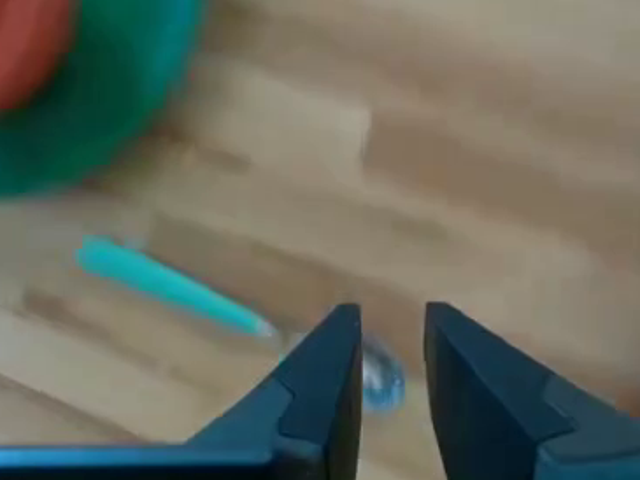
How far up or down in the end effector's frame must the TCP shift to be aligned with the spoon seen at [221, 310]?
3.9 inches down.

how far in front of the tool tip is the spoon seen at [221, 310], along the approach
About 7.3 inches.

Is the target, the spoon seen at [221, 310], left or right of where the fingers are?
Left.

